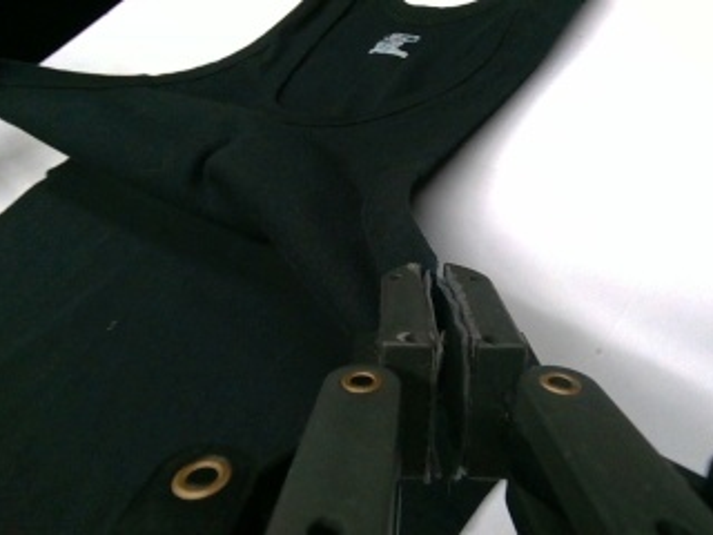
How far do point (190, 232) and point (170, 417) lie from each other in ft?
0.34

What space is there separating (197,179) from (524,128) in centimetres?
17.1

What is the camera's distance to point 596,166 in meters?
0.20

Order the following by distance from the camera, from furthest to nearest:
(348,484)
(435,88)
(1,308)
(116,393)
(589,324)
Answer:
(1,308) → (435,88) → (116,393) → (589,324) → (348,484)

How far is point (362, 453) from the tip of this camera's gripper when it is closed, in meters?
0.06

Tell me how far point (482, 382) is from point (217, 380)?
0.493ft

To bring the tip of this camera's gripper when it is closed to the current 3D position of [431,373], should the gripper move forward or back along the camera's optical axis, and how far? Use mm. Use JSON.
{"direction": "back", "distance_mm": 35}

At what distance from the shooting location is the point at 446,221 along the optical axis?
20.9cm

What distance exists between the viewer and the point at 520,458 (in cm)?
6.5

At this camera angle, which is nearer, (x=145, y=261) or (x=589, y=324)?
(x=589, y=324)

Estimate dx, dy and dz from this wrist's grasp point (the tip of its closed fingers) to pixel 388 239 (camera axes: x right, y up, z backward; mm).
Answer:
(-2, 18, -81)

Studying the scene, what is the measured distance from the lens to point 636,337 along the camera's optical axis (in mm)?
153

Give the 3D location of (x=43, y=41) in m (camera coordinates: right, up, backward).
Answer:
(-0.373, 0.271, -0.596)

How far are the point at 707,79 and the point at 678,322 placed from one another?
12.3 cm

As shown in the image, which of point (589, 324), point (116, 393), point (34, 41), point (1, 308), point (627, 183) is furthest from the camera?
point (34, 41)

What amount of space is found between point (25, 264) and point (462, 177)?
0.892 ft

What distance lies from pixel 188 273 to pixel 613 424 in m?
0.22

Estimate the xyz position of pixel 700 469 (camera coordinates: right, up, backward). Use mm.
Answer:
(94, -55, -127)

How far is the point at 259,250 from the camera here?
233 millimetres

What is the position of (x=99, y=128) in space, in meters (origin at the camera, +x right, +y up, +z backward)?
(-0.153, 0.083, -0.296)

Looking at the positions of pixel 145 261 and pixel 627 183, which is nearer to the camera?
pixel 627 183

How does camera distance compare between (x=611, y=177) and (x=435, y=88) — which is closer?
(x=611, y=177)

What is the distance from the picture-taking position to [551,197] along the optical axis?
0.646 ft

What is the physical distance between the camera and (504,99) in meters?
0.24

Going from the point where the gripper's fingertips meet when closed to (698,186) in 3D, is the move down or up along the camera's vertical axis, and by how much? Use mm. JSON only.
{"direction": "up", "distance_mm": 37}

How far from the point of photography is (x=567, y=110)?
22.1 centimetres

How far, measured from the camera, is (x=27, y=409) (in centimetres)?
23.7
